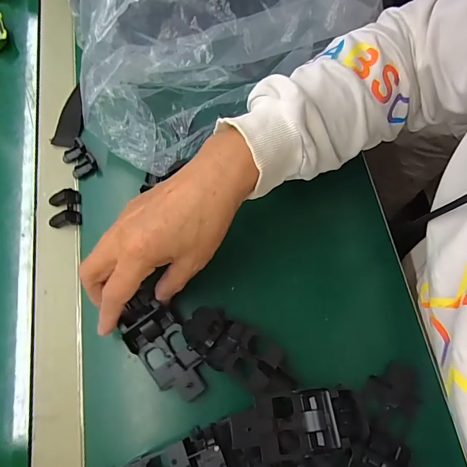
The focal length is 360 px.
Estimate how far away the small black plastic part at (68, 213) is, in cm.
35.3
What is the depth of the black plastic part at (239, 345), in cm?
29.6
